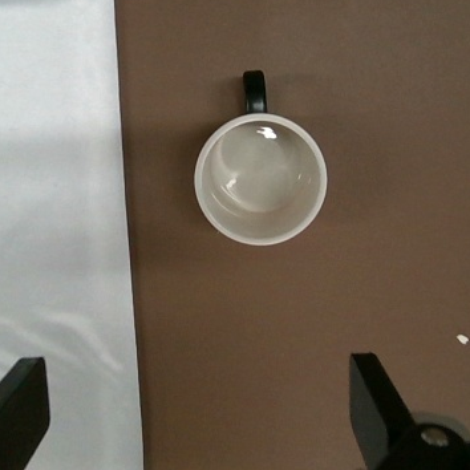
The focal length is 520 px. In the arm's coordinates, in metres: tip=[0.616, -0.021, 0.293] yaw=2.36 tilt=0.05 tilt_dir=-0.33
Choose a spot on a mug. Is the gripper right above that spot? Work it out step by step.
Mug: at (262, 181)
Where the gripper would land: (234, 197)
Error right in the image ≈ 0.024 m
Error up in the image ≈ 0.014 m
Image right, in the arm's axes = (cos(yaw), sin(yaw)) = (cos(2.36), sin(2.36)) = (-0.710, 0.704)
Image up, in the arm's axes = (-sin(yaw), cos(yaw)) = (-0.704, -0.710)
Move = error right × image right + error up × image up = 0.024 × (-0.710, 0.704) + 0.014 × (-0.704, -0.710) = (-0.027, 0.007) m
Target = tip + move = (0.616, -0.021) + (-0.027, 0.007) = (0.589, -0.014) m
Distance to move = √((-0.027)² + 0.007²) = 0.028 m
Lined up (within 0.02 m)? 0.028 ≥ 0.02, so no
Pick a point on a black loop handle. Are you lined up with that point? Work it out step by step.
Black loop handle: at (252, 80)
Where the gripper would land: (234, 197)
Error right in the image ≈ 0.017 m
Error up in the image ≈ 0.100 m
Image right, in the arm's axes = (cos(yaw), sin(yaw)) = (cos(2.36), sin(2.36)) = (-0.710, 0.704)
Image up, in the arm's axes = (-sin(yaw), cos(yaw)) = (-0.704, -0.710)
Move = error right × image right + error up × image up = 0.017 × (-0.710, 0.704) + 0.100 × (-0.704, -0.710) = (-0.082, -0.059) m
Target = tip + move = (0.616, -0.021) + (-0.082, -0.059) = (0.534, -0.080) m
Distance to move = √((-0.082)² + (-0.059)²) = 0.101 m
Lined up (within 0.02 m)? 0.101 ≥ 0.02, so no
